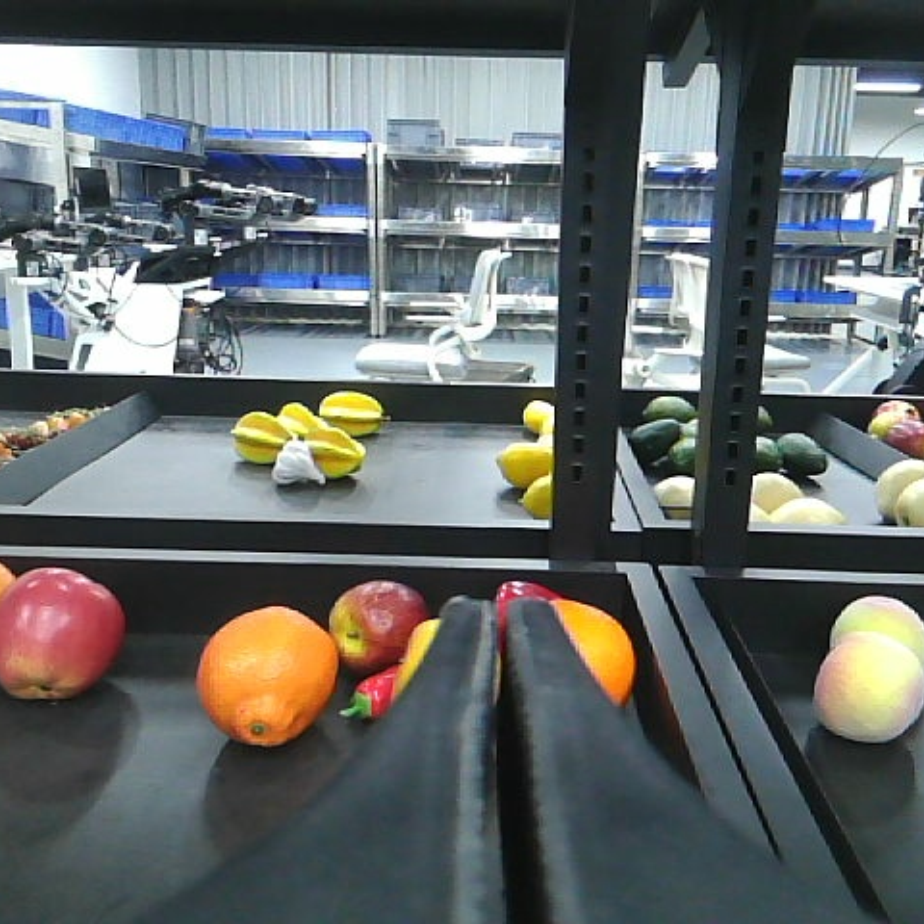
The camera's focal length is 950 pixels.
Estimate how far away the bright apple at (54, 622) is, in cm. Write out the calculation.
Actual span ≈ 9.3 cm
Edge pixels: (54, 568), (54, 697)
Apparent span = 697 - 568 = 129 px
Distance = focal length · actual span / apparent span = 950 · 9.3 / 129 = 68.5 cm
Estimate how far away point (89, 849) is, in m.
0.55
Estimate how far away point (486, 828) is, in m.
0.07
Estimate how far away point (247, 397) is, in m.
1.58
